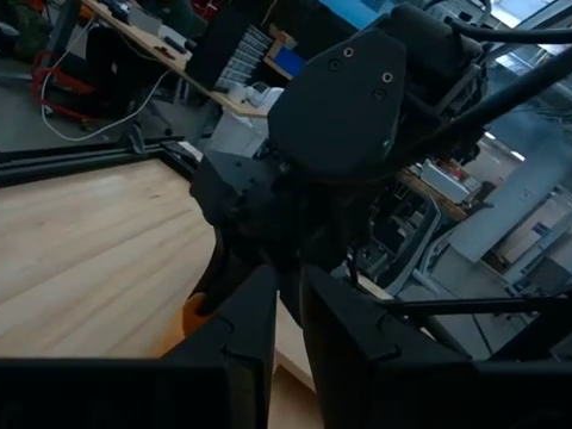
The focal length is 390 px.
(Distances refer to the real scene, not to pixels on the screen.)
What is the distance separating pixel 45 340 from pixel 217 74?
6.096 feet

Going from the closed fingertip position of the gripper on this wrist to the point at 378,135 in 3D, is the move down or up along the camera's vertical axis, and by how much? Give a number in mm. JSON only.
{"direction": "up", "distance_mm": 62}

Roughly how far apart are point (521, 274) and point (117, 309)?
5.241 m

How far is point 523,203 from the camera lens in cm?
462.1

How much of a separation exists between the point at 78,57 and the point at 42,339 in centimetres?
264.1

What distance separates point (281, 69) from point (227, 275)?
355.6cm

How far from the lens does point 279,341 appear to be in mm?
429

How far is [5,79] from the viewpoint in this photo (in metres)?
2.338

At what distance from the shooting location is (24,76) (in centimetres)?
247.7

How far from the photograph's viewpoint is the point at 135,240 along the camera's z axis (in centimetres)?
49.2

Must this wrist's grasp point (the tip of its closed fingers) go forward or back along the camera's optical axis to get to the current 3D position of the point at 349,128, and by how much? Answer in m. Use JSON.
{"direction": "forward", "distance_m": 0.102}

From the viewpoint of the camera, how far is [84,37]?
2609 mm

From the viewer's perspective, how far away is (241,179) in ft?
0.812

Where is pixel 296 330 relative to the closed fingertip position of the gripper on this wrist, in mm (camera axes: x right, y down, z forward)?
(11, 121, 359)

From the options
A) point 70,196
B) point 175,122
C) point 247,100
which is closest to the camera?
point 70,196

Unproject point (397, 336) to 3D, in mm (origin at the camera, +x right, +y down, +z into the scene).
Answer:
(19, 21, 67)

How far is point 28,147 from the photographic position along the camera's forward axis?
1.940m

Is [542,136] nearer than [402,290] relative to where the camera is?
No

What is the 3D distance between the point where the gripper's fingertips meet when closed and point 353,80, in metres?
0.144

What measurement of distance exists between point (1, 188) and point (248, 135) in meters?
2.312

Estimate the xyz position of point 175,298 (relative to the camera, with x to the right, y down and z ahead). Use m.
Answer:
(-0.131, 0.099, 0.447)

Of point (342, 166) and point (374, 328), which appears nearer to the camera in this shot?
point (374, 328)

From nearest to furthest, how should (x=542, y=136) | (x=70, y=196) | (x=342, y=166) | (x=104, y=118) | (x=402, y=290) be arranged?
(x=342, y=166)
(x=70, y=196)
(x=402, y=290)
(x=104, y=118)
(x=542, y=136)

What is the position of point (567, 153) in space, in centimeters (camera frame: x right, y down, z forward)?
(308.9, -67.5, 448.2)

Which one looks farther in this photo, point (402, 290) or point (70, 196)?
point (402, 290)

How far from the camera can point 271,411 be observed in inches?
15.60

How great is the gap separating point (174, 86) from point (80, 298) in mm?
2549
